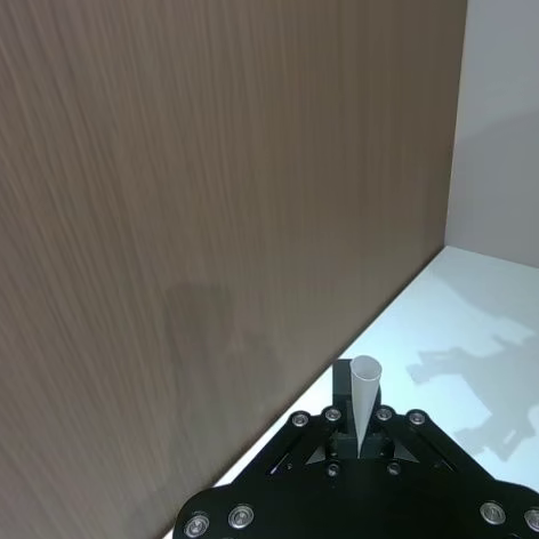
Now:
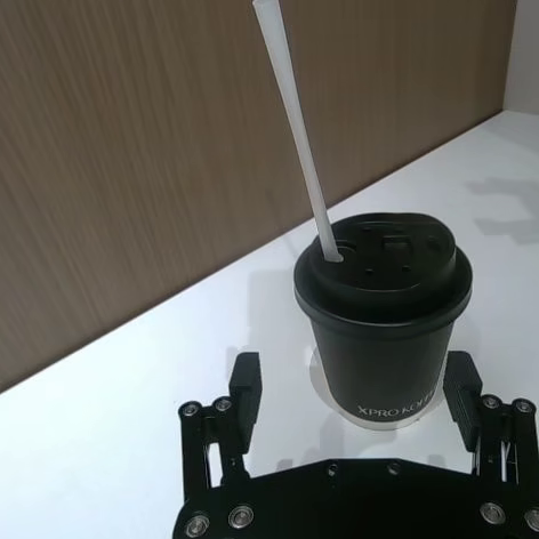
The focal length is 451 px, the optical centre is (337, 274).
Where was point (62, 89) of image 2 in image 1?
[91, 402]
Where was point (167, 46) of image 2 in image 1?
[178, 329]
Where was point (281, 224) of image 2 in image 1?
[265, 418]
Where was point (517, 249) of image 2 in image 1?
[477, 434]
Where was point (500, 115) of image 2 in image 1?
[443, 253]
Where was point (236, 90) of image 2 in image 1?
[232, 335]
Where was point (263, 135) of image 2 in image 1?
[252, 358]
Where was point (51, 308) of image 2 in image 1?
out of view
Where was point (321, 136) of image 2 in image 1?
[299, 336]
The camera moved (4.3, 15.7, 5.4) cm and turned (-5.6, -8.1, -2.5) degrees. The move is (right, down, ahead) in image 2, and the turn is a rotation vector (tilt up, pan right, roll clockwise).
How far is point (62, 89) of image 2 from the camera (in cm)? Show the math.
Match in image 1: (91, 402)
Lens distortion: small
With the camera's turn undone = (91, 402) rotated by (5.6, 8.1, 2.5) degrees = (168, 340)
Shift in y = 340 - 89 = 251 px
Pixels from centre = 340 - 274 = 66 px
Depth = (focal length * move down - pixels from centre * move ahead) / shift = (451 * 15.7 - 66 * 5.4) / 251 = (7080.7 - 356.4) / 251 = 6724.3 / 251 = 26.8 cm
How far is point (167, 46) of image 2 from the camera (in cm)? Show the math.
Match in image 1: (178, 329)
Lens distortion: small
With the camera's turn undone = (178, 329) rotated by (5.6, 8.1, 2.5) degrees = (246, 278)
Shift in y = 278 - 46 = 232 px
Pixels from centre = 278 - 274 = 4 px
Depth = (focal length * move down - pixels from centre * move ahead) / shift = (451 * 15.7 - 4 * 5.4) / 232 = (7080.7 - 21.6) / 232 = 7059.1 / 232 = 30.4 cm
